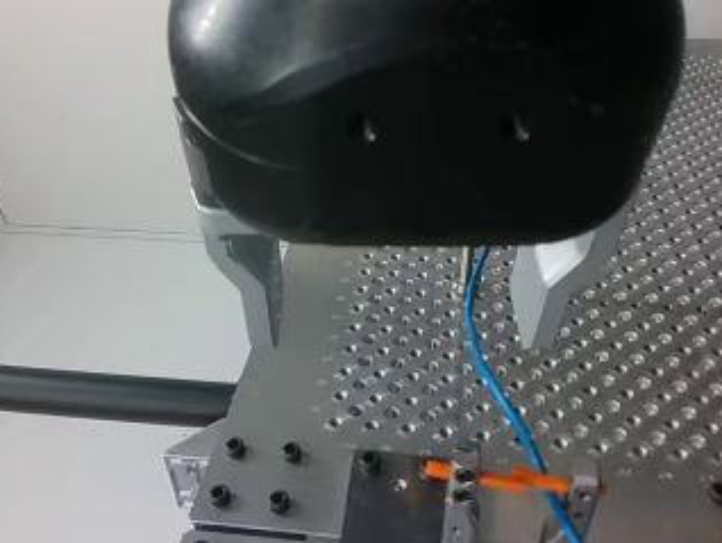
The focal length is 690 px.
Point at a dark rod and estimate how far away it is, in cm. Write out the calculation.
Pixel: (80, 394)
Edges: (44, 412), (47, 371)
Span in pixels = sqrt((47 - 44)**2 + (412 - 371)**2) = 41 px
Real span ~ 2.6 cm
Distance = focal length * real span / span in pixels = 690 * 2.6 / 41 = 43.8 cm
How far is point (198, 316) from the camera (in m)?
1.507
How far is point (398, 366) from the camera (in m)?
0.419
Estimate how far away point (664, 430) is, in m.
0.370
